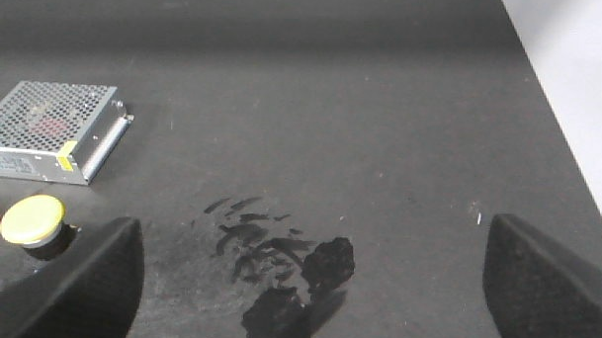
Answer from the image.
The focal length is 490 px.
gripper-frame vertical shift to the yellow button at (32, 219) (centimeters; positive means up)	-10.5
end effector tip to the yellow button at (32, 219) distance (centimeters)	28.6
